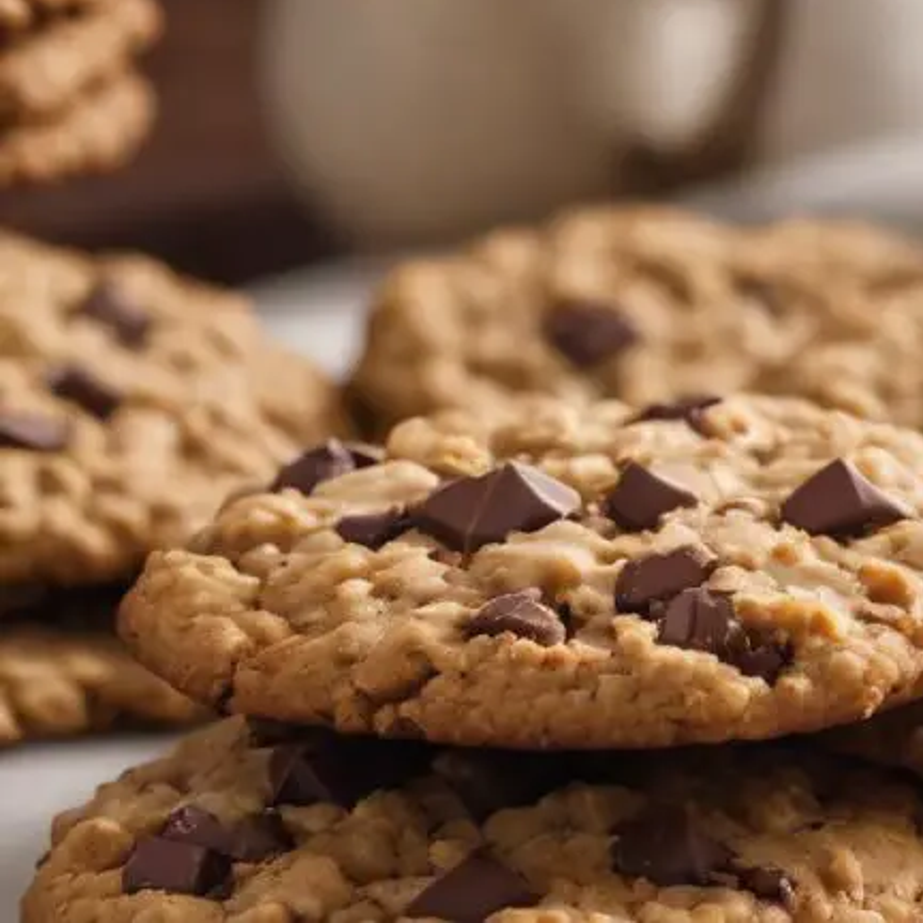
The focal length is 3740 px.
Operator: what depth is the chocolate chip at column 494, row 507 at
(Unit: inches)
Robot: Maybe 13 in.
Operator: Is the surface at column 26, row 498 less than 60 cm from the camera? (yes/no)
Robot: Yes
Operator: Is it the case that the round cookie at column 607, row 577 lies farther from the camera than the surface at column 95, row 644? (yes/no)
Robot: No
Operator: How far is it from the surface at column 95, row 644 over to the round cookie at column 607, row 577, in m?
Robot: Around 0.08 m.
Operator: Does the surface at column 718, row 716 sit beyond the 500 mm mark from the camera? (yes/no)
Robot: No
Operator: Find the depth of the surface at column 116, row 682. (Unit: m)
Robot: Looks like 0.38 m.
